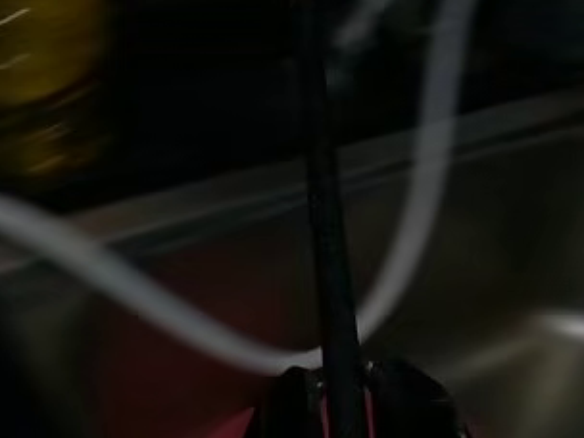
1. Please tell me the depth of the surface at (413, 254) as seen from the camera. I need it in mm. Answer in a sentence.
The surface at (413, 254) lies at roughly 472 millimetres from the camera.
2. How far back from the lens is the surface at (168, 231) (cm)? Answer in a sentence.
From the viewpoint of this photo, the surface at (168, 231) is 38.9 centimetres away.
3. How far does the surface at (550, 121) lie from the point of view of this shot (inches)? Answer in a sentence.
The surface at (550, 121) lies at roughly 21.9 inches from the camera.
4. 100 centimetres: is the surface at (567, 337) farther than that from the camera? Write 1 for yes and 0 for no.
0
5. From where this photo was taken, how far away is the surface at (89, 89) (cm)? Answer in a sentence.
The surface at (89, 89) appears at a camera distance of 38.3 centimetres.
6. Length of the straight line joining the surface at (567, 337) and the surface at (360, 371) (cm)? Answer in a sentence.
A string stretched from the surface at (567, 337) to the surface at (360, 371) would measure 56.3 centimetres.
